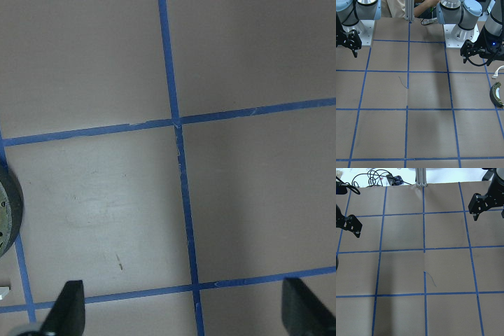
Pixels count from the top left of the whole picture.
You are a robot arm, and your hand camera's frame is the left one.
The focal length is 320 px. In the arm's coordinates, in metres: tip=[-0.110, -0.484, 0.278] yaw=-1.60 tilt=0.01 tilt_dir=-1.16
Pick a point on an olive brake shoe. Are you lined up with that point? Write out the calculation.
Olive brake shoe: at (2, 209)
Going straight down, the gripper lands at: (163, 188)
Gap right in the image ≈ -0.214 m
Gap up in the image ≈ -0.021 m
Image right, in the arm's axes = (cos(yaw), sin(yaw)) = (cos(-1.60), sin(-1.60)) = (-0.029, -1.000)
Image up, in the arm's axes = (-sin(yaw), cos(yaw)) = (1.000, -0.029)
Move = gap right · image right + gap up · image up = -0.214 · (-0.029, -1.000) + (-0.021) · (1.000, -0.029) = (-0.015, 0.215) m
New position = tip + move = (-0.110, -0.484) + (-0.015, 0.215) = (-0.125, -0.269) m
Length of the move = √((-0.015)² + 0.215²) = 0.216 m
Lined up (within 0.02 m)? 0.216 ≥ 0.02, so no
